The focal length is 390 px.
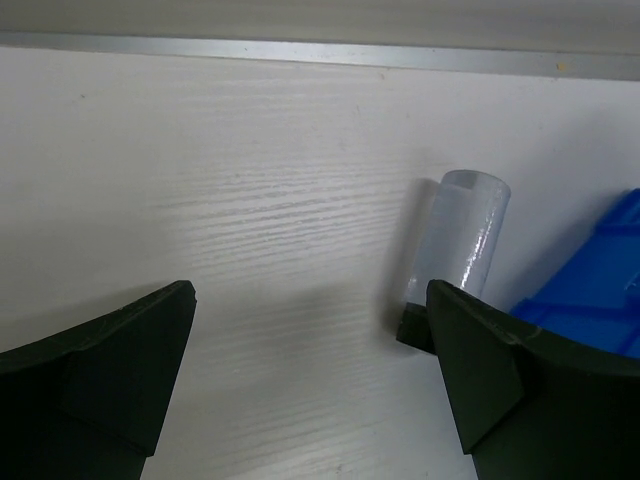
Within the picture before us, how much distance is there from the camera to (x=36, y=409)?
0.229ft

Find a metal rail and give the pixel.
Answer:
[301, 52]

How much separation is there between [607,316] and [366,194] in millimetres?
128

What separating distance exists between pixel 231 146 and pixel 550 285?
201 millimetres

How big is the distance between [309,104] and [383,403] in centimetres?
15.1

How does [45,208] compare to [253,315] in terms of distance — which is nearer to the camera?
[45,208]

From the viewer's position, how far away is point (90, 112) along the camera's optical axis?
0.487 ft

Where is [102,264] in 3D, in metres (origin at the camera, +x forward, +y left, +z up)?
(0.149, 0.085, -0.007)

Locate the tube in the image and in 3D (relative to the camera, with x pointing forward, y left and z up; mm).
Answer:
(465, 234), at (176, -64, 5)

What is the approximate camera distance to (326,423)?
0.605ft

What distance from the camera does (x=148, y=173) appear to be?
0.16 meters

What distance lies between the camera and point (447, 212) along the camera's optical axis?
179mm

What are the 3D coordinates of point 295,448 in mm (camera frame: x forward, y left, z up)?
(178, 13, -93)

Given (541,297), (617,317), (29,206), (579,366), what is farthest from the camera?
(541,297)

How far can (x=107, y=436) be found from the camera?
9.2 cm

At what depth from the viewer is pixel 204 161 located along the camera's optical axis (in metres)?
0.16

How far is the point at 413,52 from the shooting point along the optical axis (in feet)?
0.71

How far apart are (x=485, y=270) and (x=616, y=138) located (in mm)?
179

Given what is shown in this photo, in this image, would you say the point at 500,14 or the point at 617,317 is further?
the point at 500,14
